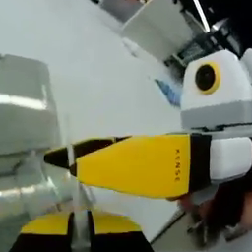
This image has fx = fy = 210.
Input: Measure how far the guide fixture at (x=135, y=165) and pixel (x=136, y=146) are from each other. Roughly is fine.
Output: 8 millimeters.
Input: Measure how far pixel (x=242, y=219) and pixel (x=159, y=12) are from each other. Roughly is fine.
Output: 1211 millimeters.
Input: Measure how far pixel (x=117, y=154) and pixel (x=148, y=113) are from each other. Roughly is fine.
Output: 621 millimeters.
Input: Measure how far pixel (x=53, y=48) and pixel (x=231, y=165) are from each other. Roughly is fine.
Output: 471 millimeters.
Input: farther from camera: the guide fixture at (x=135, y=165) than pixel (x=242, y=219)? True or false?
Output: False.
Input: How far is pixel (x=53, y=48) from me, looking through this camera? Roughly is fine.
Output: 457 millimeters.
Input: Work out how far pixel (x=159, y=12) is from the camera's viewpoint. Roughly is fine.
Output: 1101 millimeters.
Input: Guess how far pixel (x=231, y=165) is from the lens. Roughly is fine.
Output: 100 millimeters.
